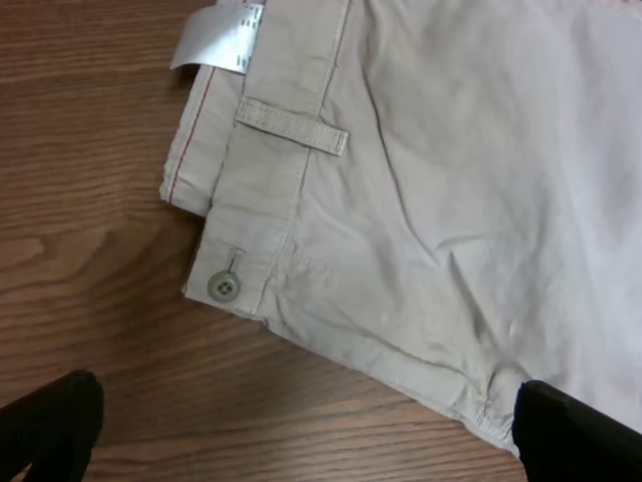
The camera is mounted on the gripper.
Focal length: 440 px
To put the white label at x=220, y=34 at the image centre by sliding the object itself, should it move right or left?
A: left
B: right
B: right
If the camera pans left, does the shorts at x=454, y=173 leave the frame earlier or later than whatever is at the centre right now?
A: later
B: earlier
B: earlier
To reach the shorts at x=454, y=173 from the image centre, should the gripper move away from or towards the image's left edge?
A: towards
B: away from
B: away from
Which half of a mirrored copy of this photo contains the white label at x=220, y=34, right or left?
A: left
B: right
B: right
